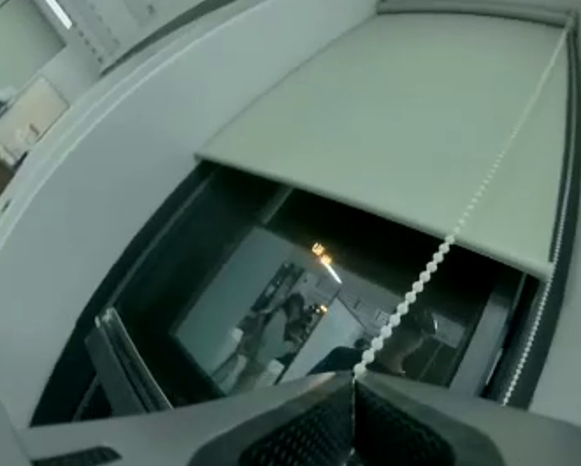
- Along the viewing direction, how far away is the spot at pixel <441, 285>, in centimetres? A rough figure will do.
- It's about 32 centimetres away.
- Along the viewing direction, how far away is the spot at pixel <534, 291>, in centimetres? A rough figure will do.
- It's about 23 centimetres away.
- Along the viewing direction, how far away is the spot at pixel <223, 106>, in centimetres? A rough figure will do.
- It's about 64 centimetres away.
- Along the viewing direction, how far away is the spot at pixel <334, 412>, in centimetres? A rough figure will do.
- It's about 9 centimetres away.
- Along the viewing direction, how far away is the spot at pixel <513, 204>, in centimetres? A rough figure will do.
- It's about 28 centimetres away.
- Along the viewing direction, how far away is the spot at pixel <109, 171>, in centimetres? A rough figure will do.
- It's about 53 centimetres away.
